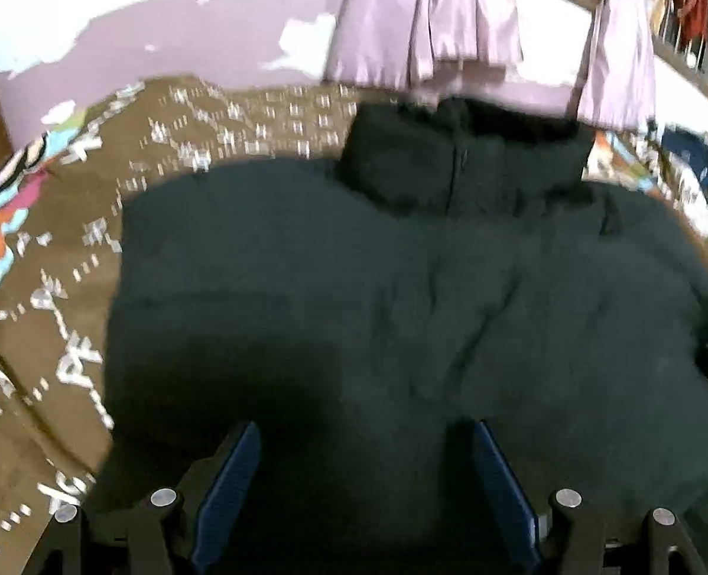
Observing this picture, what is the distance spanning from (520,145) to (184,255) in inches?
10.48

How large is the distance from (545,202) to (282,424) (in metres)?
0.29

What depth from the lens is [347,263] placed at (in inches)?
7.51

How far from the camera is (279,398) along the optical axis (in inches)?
5.12

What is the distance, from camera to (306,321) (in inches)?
6.15

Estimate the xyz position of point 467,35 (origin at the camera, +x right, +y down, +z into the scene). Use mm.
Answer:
(260, -614, 685)

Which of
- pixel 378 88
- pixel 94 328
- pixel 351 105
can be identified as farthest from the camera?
pixel 378 88

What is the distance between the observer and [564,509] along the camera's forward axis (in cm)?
6.0

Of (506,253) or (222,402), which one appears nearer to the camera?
(222,402)

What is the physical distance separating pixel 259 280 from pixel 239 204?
6.4cm

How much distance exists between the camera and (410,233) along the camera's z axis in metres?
0.23

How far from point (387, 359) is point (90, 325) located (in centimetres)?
17.4

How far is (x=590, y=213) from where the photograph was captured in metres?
0.28

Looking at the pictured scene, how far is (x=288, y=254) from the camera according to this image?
0.607 ft

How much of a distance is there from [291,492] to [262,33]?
0.94 meters

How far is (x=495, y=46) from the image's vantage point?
71.9 cm

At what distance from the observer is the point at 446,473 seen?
0.389 feet

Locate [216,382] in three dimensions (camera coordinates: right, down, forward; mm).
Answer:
(-54, 36, 130)

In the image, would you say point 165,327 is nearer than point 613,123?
Yes

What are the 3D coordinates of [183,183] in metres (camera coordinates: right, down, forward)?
(-0.111, -0.070, 0.212)

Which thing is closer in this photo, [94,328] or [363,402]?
[363,402]

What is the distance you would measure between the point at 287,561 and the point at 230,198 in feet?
0.63

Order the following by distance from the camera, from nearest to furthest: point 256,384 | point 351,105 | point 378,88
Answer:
point 256,384, point 351,105, point 378,88
